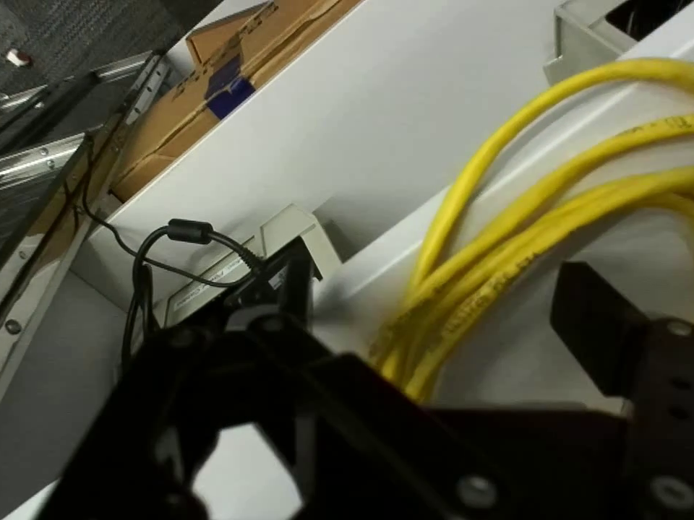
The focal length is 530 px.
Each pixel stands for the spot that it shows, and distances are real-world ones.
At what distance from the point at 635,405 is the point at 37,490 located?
333mm

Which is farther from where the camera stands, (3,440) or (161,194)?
(161,194)

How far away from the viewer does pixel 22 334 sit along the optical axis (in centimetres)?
32.6

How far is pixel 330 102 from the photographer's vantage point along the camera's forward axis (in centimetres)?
45.2

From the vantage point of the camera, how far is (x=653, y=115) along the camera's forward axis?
5.90 inches

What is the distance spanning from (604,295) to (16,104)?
4.538ft

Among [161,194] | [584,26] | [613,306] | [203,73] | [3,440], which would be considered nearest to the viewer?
[613,306]

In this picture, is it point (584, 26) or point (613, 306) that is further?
point (584, 26)

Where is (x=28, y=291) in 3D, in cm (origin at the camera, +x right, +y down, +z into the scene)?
(-21.7, 2.1, 35.5)

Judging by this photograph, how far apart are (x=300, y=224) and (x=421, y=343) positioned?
267 mm

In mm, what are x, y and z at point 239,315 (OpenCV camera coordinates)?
(-27, 14, 130)

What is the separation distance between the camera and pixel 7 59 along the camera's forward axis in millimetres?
1323

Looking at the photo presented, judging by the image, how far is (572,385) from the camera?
0.20m

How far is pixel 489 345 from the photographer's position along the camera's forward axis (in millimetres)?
180

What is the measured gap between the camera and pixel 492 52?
1.491 ft

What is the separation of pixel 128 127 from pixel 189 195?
0.33m

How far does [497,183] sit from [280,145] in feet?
1.10

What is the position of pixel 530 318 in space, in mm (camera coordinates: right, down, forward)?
(60, 19, 177)

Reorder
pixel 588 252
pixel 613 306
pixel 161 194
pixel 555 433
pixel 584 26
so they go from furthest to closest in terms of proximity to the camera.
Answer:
1. pixel 161 194
2. pixel 584 26
3. pixel 588 252
4. pixel 613 306
5. pixel 555 433

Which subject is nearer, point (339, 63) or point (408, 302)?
point (408, 302)

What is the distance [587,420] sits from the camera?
0.09m

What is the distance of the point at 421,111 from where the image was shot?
1.540 ft
